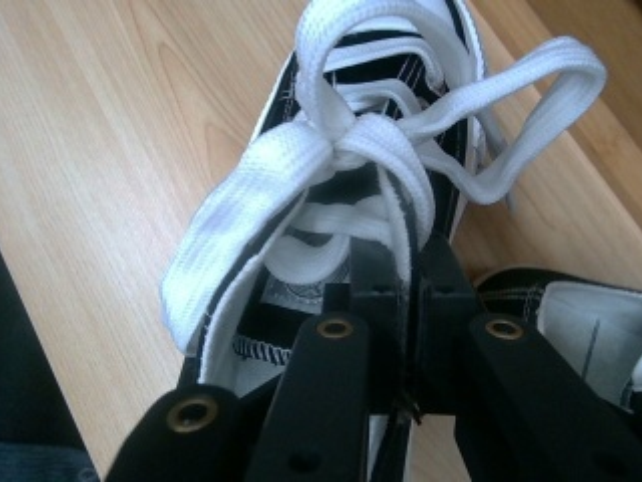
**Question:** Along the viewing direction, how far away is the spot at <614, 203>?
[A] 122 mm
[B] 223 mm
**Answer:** [B] 223 mm

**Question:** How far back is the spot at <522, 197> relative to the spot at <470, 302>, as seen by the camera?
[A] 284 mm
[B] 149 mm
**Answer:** [B] 149 mm

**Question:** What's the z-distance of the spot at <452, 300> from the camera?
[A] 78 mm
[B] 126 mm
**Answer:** [A] 78 mm

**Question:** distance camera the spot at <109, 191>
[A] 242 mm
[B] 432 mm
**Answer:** [A] 242 mm

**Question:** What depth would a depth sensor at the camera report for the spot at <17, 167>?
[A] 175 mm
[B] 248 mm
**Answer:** [B] 248 mm

